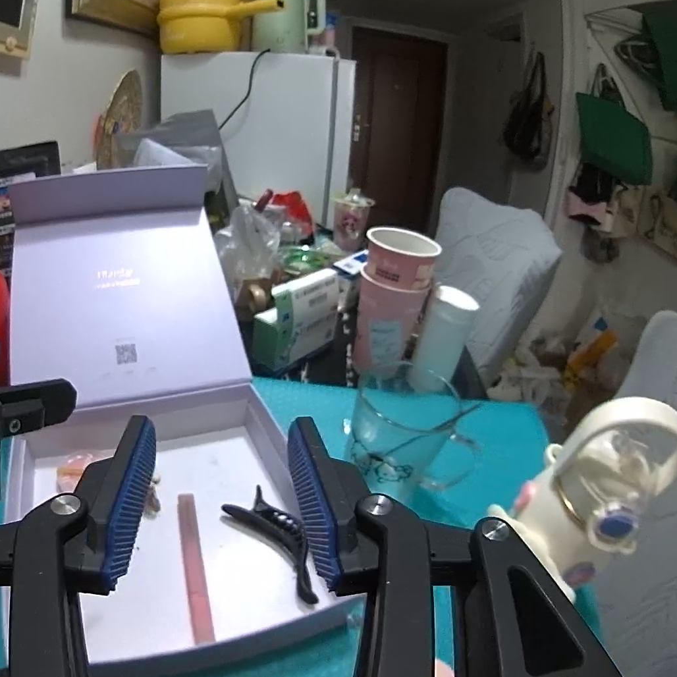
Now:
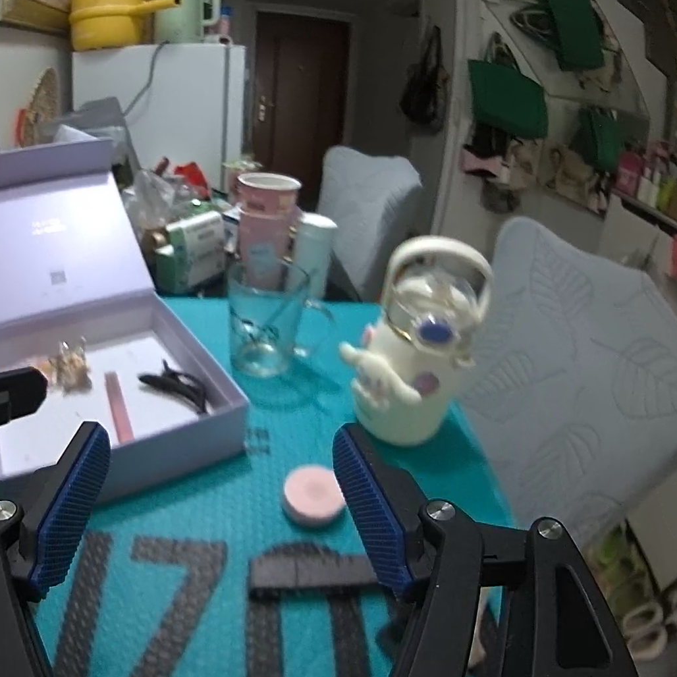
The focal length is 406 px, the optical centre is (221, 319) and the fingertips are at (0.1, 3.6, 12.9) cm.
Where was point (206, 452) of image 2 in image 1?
[301, 634]
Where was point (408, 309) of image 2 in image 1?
[591, 489]
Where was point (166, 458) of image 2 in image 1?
[251, 646]
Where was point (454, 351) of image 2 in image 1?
[624, 542]
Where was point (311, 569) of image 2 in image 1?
out of view
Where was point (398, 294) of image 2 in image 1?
[580, 463]
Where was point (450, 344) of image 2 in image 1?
[625, 537]
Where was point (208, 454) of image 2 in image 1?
[303, 635]
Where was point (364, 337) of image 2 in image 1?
[521, 498]
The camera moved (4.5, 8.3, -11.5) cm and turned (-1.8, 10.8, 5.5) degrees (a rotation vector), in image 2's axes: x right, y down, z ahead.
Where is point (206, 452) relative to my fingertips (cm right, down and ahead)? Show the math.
In image 1: (301, 634)
Lens distortion: too large to triangulate
Estimated depth ≈ 33.1 cm
Right of the camera ≈ -1.3 cm
Down from the camera ≈ 11.2 cm
From the fingertips = (right, down, depth) - fingertips = (-1.3, 11.2, 33.1) - (0.1, 3.6, 12.9) = (-1.4, 7.6, 20.2) cm
Between the fingers? no
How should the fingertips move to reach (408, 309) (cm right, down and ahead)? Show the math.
In image 1: (591, 489)
Lens distortion: too large to triangulate
Estimated depth ≈ 30.3 cm
Right of the camera ≈ 15.1 cm
Down from the camera ≈ -0.8 cm
From the fingertips = (right, down, depth) - fingertips = (15.1, -0.8, 30.3) - (0.1, 3.6, 12.9) = (15.0, -4.4, 17.4) cm
Between the fingers? no
